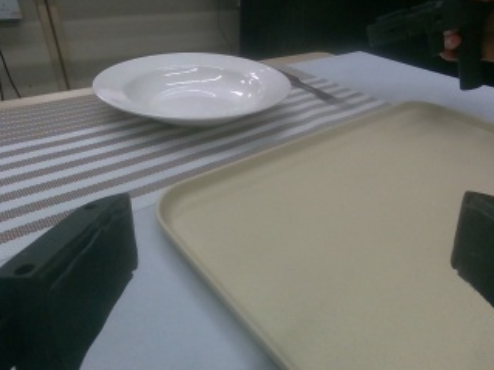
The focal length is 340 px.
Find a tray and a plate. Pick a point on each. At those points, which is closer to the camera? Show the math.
Tray: at (312, 228), depth ≈ 23.2 cm
Plate: at (194, 89), depth ≈ 42.6 cm
Compare the depths: 23.2 < 42.6
Answer: tray
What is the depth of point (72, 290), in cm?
6.5
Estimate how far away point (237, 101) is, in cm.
40.4
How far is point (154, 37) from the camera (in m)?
1.512
